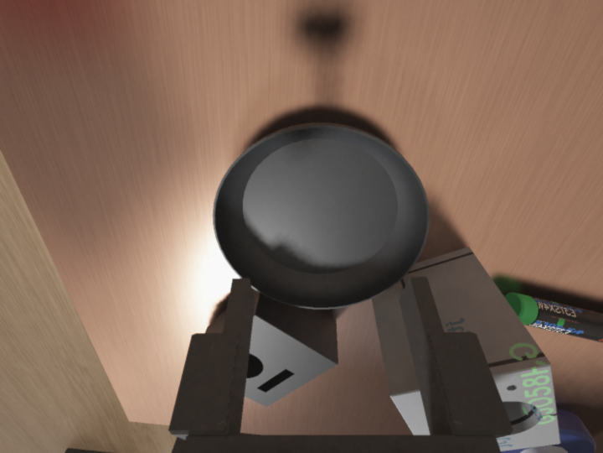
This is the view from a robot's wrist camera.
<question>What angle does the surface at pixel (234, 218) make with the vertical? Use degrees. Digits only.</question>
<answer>44</answer>
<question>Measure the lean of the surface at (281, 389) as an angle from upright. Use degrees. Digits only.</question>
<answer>90</answer>
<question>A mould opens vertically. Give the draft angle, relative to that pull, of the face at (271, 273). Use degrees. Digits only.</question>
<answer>38</answer>
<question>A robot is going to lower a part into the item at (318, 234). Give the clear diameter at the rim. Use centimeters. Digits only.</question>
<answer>10.9</answer>
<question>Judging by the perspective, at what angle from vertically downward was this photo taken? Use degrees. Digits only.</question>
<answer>32</answer>
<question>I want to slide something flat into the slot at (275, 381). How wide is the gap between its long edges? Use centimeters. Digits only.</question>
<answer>0.8</answer>
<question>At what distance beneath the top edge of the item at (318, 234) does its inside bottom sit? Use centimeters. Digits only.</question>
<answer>2.0</answer>
